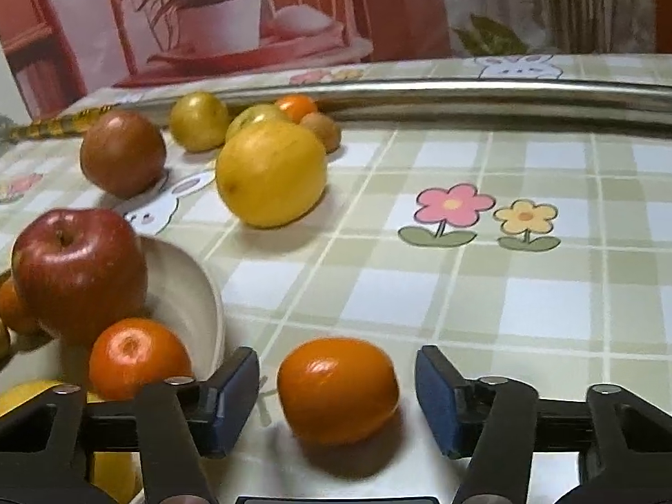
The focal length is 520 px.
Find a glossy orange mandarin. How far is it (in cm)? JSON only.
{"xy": [339, 400], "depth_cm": 13.1}
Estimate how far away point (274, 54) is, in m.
0.726
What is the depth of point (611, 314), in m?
0.178
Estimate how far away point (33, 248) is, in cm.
19.4
